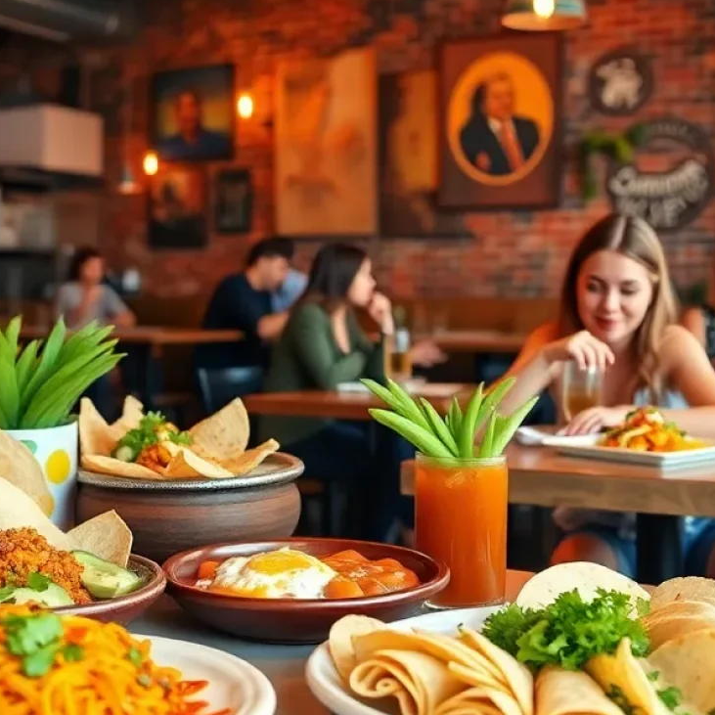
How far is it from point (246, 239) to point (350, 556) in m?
7.96

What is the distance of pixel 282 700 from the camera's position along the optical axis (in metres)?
0.93

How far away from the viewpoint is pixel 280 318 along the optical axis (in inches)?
257

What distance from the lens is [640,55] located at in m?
7.60

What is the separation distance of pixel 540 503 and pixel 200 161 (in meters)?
7.46

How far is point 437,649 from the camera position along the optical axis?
0.83 m

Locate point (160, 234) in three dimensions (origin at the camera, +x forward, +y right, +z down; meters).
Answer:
(9.41, -1.59, -0.99)

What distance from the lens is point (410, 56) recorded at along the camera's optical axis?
834 centimetres

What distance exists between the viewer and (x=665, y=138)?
753 cm

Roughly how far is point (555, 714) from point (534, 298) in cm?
732

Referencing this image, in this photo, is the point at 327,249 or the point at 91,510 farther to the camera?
the point at 327,249

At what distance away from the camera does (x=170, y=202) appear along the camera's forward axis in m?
9.35

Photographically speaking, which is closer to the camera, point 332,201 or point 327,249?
point 327,249

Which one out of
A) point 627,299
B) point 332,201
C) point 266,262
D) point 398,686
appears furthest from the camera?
point 332,201

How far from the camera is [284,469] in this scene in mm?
1354

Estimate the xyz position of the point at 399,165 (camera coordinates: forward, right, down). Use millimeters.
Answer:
(8348, 299, -1363)

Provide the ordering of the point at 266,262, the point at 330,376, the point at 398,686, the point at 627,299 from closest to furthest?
the point at 398,686 → the point at 627,299 → the point at 330,376 → the point at 266,262

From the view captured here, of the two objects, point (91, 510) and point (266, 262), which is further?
point (266, 262)

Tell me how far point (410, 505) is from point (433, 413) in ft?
9.80

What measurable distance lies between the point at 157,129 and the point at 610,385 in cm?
701

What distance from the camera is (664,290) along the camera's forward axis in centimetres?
294

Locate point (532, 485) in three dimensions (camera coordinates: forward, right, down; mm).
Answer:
(2120, 312, 229)

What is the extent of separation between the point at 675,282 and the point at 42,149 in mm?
4915
